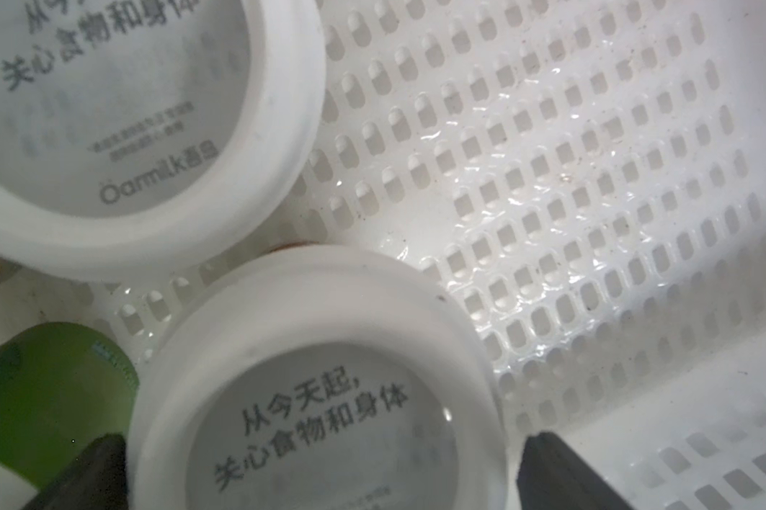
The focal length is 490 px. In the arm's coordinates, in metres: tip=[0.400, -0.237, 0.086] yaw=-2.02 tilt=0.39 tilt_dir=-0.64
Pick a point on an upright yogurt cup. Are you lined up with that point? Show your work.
Upright yogurt cup: pixel (320, 505)
Going straight down, the gripper lands at: (328, 457)
Error right in the image ≈ -0.003 m
Error up in the image ≈ -0.006 m
Image right, in the arm's axes = (cos(yaw), sin(yaw)) = (cos(-2.02), sin(-2.02)) = (-0.434, -0.901)
Image up, in the arm's axes = (-sin(yaw), cos(yaw)) = (0.901, -0.434)
Move = error right · image right + error up · image up = -0.003 · (-0.434, -0.901) + (-0.006) · (0.901, -0.434) = (-0.004, 0.005) m
New position = tip + move = (0.400, -0.237) + (-0.004, 0.005) = (0.396, -0.232) m
Length of the move = √((-0.004)² + 0.005²) = 0.006 m
Lined up (within 0.02 m)? 0.006 < 0.02, so yes
